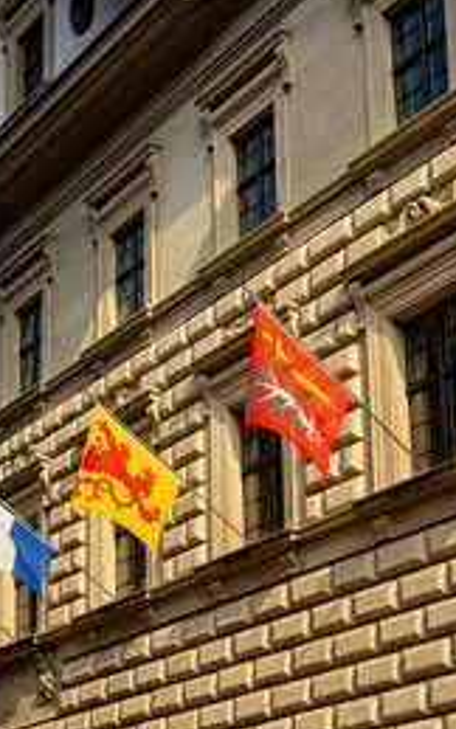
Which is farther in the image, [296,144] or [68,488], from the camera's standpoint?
[68,488]

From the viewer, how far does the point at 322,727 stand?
652 inches

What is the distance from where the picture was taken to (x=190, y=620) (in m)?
19.3

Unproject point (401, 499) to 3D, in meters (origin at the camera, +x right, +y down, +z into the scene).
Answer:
(1.75, 1.37, 16.01)

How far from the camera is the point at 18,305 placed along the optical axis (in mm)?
26191

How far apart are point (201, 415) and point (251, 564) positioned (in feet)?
8.81

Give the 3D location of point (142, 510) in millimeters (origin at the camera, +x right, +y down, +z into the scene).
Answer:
(-973, 1656, 17862)

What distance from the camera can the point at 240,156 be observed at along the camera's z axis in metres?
21.1

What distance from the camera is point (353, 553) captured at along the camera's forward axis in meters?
16.7

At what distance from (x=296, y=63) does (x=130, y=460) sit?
214 inches

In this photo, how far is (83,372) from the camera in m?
23.4

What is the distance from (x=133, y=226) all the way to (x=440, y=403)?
8.04 meters

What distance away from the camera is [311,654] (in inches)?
669

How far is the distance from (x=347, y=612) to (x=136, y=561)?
5373 mm

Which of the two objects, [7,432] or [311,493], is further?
[7,432]

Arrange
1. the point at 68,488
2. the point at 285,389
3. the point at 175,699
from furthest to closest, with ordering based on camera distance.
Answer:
the point at 68,488 > the point at 175,699 > the point at 285,389

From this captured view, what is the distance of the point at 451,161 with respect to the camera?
1668 centimetres

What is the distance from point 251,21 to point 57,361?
20.2 feet

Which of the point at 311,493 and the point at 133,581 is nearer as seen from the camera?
the point at 311,493

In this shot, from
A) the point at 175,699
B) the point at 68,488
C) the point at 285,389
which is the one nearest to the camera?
the point at 285,389

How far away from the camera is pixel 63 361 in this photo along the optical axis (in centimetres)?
2416

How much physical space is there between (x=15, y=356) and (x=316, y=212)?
8.69m

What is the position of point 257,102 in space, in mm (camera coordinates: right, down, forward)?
(368, -3291, 20599)
